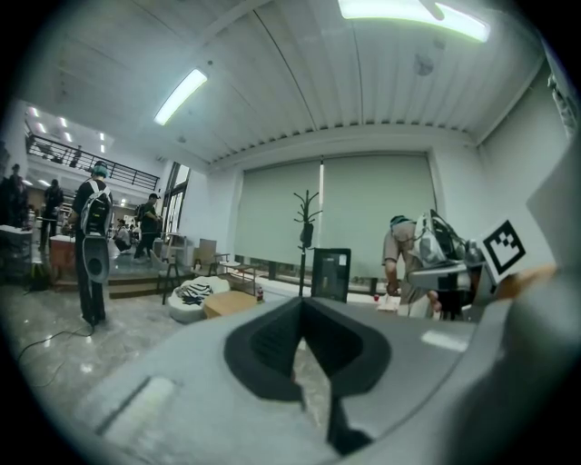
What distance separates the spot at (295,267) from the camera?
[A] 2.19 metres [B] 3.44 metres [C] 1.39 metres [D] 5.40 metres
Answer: A
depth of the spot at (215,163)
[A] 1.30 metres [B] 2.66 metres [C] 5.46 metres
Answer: B
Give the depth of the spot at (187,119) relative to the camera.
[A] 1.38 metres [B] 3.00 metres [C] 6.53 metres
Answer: A
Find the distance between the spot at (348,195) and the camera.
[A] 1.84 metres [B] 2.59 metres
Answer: A
